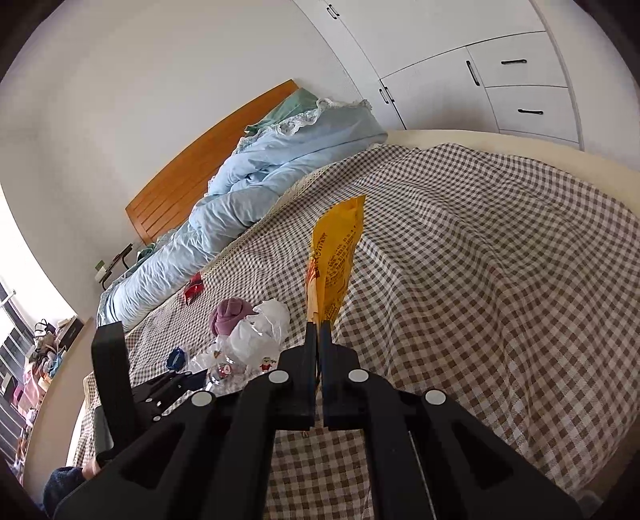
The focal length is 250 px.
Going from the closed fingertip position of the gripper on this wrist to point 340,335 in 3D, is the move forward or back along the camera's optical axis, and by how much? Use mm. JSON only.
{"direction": "forward", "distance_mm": 129}

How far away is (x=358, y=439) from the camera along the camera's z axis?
160mm

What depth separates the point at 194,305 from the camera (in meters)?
0.61

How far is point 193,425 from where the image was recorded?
0.05 meters

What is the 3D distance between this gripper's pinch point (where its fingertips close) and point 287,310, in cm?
20.8

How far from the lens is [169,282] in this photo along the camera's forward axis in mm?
740

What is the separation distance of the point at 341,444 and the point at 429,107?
1527 mm

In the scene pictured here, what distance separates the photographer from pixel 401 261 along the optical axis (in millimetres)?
295

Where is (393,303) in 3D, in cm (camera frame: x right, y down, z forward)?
(7.7, 3.9, 24.7)

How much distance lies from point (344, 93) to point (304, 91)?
135.0cm

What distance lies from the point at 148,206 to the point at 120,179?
41.3 centimetres

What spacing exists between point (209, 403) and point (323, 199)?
0.62 metres

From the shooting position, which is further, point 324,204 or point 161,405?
point 324,204

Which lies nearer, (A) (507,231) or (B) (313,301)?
(B) (313,301)

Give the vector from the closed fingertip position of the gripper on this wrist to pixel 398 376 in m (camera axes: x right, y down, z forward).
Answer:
(0.061, 0.050, 0.043)

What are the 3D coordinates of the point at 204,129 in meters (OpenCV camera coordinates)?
(-0.890, -1.067, 1.568)

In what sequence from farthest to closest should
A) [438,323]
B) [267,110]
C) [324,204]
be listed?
[267,110]
[324,204]
[438,323]

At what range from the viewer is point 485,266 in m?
0.21

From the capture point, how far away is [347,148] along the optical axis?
0.65 metres

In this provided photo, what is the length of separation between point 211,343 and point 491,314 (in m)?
0.41

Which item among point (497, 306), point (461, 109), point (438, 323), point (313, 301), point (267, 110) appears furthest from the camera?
point (267, 110)

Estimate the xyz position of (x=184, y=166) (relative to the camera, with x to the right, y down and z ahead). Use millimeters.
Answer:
(-1040, -771, 1604)

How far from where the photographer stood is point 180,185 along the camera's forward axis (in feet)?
5.40

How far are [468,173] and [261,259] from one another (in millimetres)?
454

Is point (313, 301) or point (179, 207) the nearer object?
point (313, 301)

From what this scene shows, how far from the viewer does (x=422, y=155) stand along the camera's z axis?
444 millimetres

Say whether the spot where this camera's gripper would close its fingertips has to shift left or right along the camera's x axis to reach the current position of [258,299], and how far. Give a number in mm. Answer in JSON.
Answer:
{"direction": "left", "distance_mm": 107}
